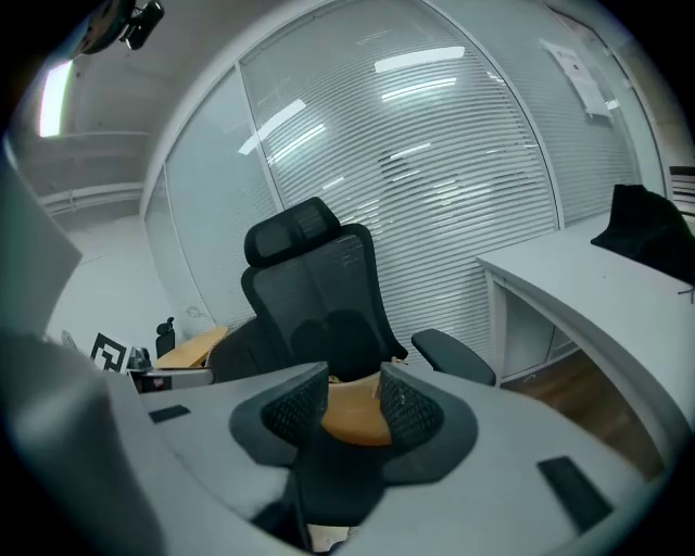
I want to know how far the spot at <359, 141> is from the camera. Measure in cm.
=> 49.2 centimeters.
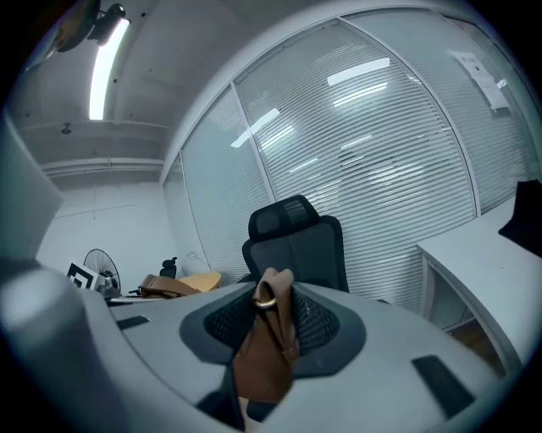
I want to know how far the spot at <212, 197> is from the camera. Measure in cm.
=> 110.7 centimeters.
